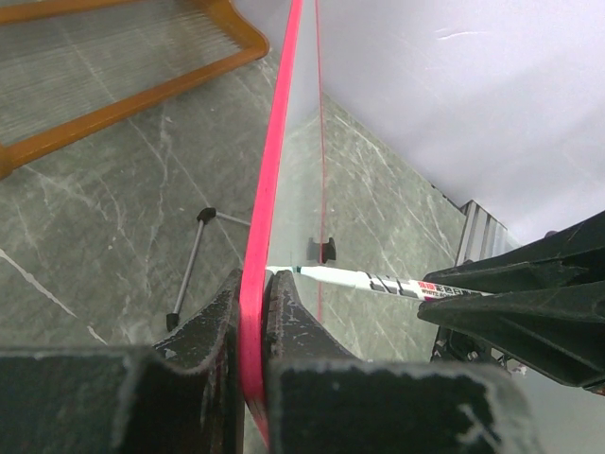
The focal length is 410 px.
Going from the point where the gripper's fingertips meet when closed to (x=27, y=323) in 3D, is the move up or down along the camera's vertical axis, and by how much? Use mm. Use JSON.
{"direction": "down", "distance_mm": 57}

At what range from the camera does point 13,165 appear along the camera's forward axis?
35.1 centimetres

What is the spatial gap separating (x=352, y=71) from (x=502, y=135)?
0.976 feet

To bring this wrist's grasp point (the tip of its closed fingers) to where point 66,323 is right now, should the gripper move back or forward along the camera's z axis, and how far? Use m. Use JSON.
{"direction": "forward", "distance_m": 0.172}

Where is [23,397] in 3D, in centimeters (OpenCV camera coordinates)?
(-2.2, 1.4, 3.1)

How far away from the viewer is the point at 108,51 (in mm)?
521

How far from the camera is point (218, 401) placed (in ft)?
0.182

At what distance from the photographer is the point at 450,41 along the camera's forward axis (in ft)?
2.283

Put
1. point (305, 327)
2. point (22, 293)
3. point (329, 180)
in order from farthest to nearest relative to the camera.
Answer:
point (329, 180)
point (22, 293)
point (305, 327)

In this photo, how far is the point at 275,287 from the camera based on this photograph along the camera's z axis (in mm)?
119

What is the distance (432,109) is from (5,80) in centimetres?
66.3

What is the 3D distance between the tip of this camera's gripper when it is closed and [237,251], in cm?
31.3

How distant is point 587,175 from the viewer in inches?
28.53

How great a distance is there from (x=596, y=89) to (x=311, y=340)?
765 millimetres

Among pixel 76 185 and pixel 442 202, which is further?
pixel 442 202

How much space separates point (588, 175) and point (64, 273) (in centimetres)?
80.5

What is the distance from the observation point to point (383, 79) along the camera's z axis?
775 millimetres

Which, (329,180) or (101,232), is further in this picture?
(329,180)

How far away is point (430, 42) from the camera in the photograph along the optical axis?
0.709 m

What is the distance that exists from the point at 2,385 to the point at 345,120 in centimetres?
75.6

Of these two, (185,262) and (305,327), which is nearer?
(305,327)

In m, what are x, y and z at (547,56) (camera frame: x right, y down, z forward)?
(0.382, -0.266, 0.654)

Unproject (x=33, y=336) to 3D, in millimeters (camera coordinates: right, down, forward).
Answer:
(-209, 85, 303)

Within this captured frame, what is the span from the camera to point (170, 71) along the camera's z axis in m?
0.567

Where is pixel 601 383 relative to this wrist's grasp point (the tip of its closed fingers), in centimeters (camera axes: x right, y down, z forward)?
(15.1, 5.3, 4.3)

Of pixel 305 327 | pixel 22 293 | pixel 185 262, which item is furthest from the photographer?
pixel 185 262

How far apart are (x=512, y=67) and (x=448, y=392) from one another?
776 mm
